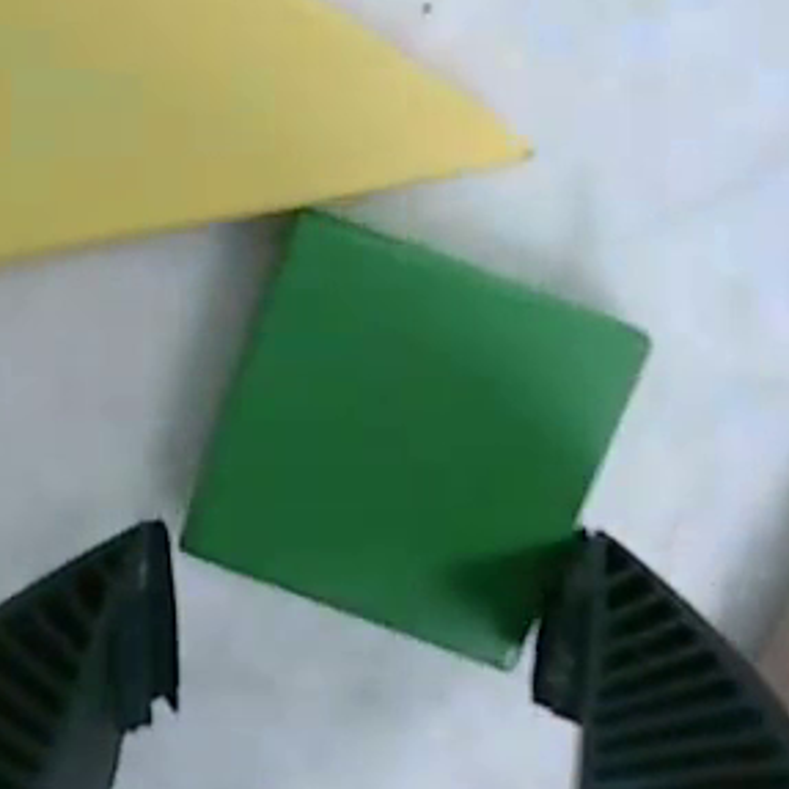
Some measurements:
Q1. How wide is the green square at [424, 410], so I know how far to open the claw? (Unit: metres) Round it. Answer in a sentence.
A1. The real-world width of the green square at [424, 410] is close to 0.04 metres.

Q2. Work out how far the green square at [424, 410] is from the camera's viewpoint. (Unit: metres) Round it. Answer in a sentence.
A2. From where the picture was taken, the green square at [424, 410] is about 0.12 metres away.

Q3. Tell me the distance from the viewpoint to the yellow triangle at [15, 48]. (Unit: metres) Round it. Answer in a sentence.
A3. The yellow triangle at [15, 48] sits 0.12 metres from the camera.

